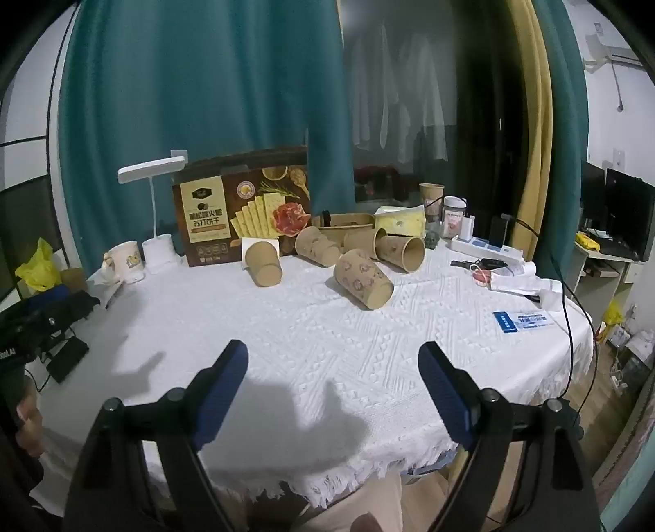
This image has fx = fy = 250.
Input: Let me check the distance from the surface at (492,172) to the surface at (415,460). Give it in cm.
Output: Approx. 115.4 cm
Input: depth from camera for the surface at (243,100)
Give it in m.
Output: Approx. 0.517 m
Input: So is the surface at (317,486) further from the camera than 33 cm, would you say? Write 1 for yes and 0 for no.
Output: 0
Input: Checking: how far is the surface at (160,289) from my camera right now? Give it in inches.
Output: Approx. 18.6 in
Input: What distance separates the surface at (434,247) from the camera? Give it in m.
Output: Approx. 0.597 m
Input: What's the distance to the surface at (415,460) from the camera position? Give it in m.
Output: Approx. 0.227 m
